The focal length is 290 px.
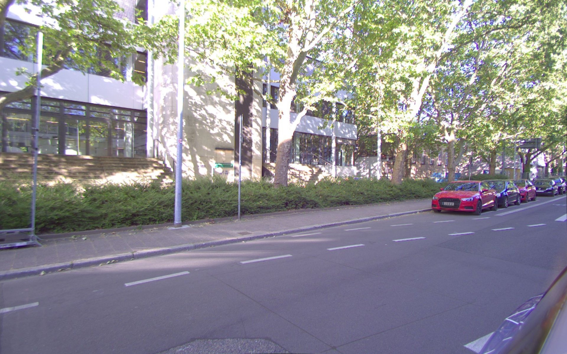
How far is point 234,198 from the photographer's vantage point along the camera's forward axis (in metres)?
9.70

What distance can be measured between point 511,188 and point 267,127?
49.1 feet

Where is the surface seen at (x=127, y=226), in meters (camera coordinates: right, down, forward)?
(-3.84, 1.27, 7.38)

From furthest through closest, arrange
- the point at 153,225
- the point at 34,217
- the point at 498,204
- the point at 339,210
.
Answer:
1. the point at 498,204
2. the point at 339,210
3. the point at 153,225
4. the point at 34,217

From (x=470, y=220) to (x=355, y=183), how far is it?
5919 millimetres

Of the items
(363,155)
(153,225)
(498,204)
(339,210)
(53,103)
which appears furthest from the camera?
(363,155)

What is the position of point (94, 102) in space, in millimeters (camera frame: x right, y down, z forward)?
(-11249, -4176, 17793)

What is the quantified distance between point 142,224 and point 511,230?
10.1 metres

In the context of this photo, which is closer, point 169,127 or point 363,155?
point 169,127

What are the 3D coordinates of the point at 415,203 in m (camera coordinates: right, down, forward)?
(7.02, 1.47, 15.13)

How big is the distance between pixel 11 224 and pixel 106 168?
26.6 ft

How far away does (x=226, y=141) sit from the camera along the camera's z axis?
715 inches

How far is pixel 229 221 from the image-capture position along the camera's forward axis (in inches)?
351

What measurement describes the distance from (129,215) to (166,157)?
31.6 feet

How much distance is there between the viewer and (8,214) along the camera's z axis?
6.05 m

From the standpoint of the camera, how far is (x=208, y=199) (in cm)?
940

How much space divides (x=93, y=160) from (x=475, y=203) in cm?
1715

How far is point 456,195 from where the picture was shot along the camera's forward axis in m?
12.3

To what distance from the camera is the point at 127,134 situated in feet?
65.3

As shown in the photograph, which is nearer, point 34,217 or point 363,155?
point 34,217

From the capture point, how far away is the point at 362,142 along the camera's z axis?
44.5m

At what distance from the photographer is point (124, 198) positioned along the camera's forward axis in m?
7.99

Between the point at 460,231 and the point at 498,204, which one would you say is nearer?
the point at 460,231
